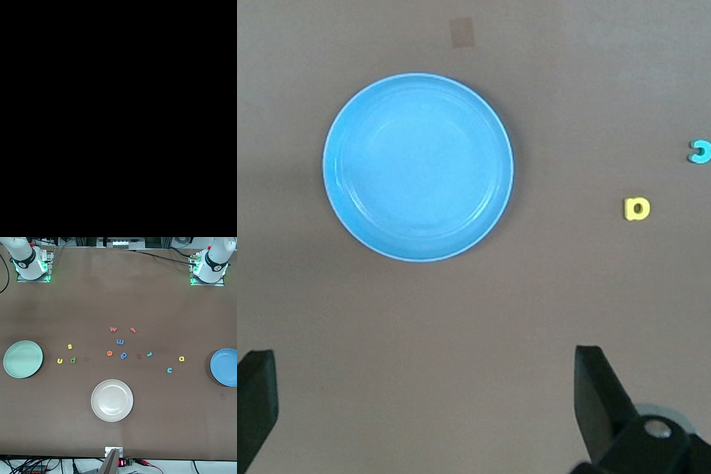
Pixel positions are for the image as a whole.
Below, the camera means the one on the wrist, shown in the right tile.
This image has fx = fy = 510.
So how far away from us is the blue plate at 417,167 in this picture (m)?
0.544 m
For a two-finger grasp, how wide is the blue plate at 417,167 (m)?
0.199 m
